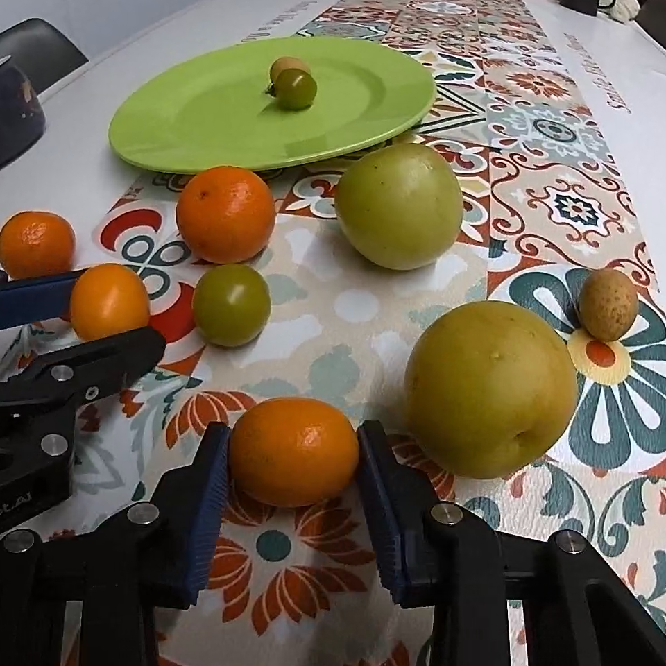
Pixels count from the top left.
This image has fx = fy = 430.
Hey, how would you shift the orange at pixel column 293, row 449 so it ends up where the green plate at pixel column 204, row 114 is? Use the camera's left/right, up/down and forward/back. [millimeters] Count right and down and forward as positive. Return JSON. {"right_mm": -62, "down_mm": -175, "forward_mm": 167}
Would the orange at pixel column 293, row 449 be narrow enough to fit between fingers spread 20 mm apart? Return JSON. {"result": false}
